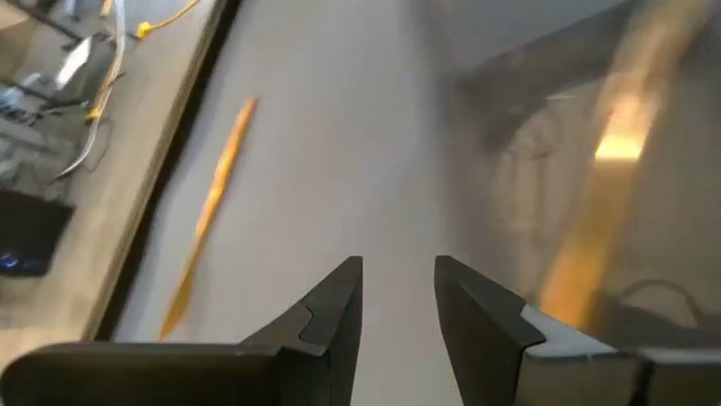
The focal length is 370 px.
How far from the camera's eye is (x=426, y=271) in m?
0.214

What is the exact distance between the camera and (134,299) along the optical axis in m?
0.337

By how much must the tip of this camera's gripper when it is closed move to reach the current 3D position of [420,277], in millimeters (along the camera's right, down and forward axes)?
(23, 23, 105)

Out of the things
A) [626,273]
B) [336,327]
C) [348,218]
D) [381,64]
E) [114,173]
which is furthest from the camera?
[114,173]

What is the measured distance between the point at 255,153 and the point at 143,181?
16.3cm

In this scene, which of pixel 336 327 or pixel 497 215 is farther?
pixel 497 215

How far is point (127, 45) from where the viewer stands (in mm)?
2874

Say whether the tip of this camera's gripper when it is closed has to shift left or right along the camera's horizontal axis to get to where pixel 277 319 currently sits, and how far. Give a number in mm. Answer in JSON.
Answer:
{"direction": "left", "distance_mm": 26}

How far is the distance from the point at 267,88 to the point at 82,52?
3572 millimetres

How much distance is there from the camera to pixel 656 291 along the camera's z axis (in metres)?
0.161

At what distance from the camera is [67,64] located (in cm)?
298.7

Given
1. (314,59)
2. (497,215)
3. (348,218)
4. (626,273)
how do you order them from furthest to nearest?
(314,59) → (348,218) → (497,215) → (626,273)

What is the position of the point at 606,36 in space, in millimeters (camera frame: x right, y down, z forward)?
(135, -94, 200)

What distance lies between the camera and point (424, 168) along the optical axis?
23.3cm

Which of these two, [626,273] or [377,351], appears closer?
[626,273]

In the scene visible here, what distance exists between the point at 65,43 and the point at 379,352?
4211 mm

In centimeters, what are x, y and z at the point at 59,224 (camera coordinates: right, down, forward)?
(-214.6, 12.8, 254.2)

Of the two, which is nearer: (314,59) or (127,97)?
(314,59)

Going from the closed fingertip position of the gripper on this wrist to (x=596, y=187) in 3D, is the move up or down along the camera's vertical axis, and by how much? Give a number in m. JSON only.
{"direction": "up", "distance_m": 0.029}

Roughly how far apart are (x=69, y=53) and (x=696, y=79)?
414.4cm

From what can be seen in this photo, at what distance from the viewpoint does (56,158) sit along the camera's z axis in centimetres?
278.3

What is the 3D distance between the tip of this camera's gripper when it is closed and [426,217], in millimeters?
118

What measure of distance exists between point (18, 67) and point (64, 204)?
4.905ft

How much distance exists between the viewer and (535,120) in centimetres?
20.8

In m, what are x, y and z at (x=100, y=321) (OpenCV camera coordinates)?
(-0.240, 0.105, 0.330)

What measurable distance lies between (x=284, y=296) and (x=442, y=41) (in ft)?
0.690

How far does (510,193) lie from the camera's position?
20.3cm
